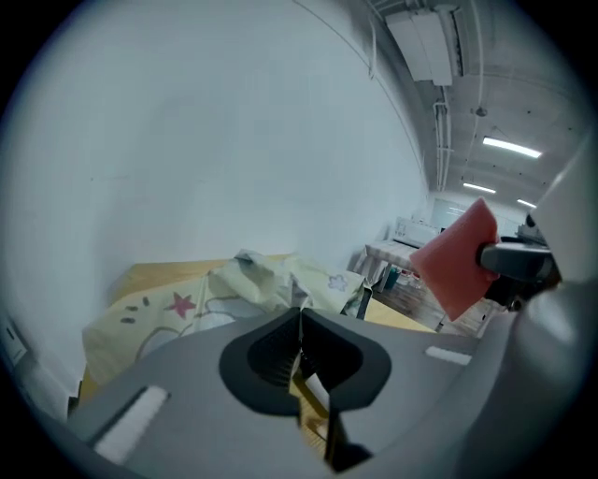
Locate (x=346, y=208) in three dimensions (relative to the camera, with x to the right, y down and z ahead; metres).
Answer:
(0.280, -0.178, 0.791)

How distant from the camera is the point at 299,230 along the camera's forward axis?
621 millimetres

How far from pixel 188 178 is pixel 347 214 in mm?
780

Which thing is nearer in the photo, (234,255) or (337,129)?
(234,255)

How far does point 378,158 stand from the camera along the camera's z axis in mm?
897

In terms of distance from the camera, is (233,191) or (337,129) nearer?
(233,191)

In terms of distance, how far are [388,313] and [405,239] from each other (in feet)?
4.205

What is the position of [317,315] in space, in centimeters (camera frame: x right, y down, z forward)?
(1.3, 5.5, 9.2)

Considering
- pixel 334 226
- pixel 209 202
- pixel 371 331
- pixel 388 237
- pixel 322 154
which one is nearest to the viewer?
pixel 371 331

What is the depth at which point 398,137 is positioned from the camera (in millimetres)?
1070

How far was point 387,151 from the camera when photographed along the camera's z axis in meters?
0.962

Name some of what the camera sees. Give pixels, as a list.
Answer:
- umbrella fabric (188, 310)

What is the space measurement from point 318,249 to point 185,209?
60.5 centimetres

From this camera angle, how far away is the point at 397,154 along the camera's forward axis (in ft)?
3.707

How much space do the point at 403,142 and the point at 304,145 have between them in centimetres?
151.2

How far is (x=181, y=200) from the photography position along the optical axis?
32.1 cm

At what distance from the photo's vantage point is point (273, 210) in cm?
51.4

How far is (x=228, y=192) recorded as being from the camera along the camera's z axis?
15.65 inches
